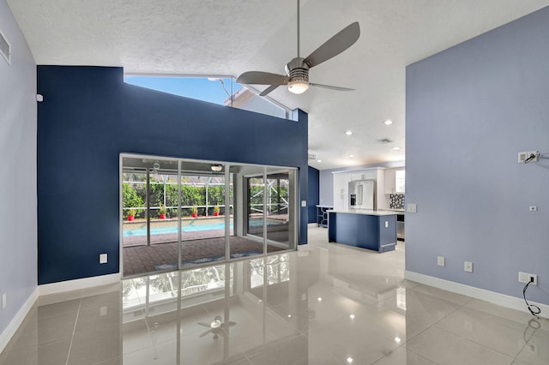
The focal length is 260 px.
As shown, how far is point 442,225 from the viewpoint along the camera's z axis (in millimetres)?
3797

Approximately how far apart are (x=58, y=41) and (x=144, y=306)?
11.0 feet

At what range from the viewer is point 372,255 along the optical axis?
571 cm

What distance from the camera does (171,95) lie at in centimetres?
463

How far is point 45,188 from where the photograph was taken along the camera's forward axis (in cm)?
361

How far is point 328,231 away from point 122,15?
640 cm

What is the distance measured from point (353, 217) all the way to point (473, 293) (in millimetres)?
3368

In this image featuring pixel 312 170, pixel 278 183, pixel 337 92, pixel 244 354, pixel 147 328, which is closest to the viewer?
pixel 244 354

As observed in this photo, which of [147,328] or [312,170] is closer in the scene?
[147,328]

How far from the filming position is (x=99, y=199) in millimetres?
3963

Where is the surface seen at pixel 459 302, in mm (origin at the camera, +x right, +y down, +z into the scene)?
(2316, 1510, 3258)

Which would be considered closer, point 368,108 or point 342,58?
point 342,58

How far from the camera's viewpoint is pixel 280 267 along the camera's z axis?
15.8 ft

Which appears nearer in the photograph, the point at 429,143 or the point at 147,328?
the point at 147,328

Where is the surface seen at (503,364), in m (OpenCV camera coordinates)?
(1.80, 1.43, 2.04)

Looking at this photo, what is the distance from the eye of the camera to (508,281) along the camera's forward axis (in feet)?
10.4

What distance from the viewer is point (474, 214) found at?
347cm

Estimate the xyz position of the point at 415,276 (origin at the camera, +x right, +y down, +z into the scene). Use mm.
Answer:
(2202, 1466, 4059)

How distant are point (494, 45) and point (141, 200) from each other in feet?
19.6

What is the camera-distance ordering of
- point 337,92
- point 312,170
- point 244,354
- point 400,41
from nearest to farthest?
1. point 244,354
2. point 400,41
3. point 337,92
4. point 312,170

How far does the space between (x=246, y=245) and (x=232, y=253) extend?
2.26 feet

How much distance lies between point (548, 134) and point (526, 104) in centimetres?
43

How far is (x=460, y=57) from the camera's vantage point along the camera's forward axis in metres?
3.62
